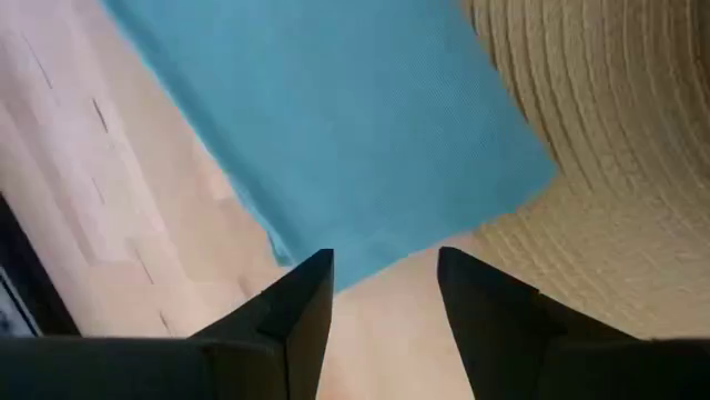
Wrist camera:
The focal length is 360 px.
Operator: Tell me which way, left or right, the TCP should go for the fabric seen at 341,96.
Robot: left
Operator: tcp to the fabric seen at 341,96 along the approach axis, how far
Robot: 5.5 centimeters
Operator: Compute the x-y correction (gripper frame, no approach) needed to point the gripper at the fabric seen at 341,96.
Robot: left: 1.7 centimeters, up: 4.7 centimeters
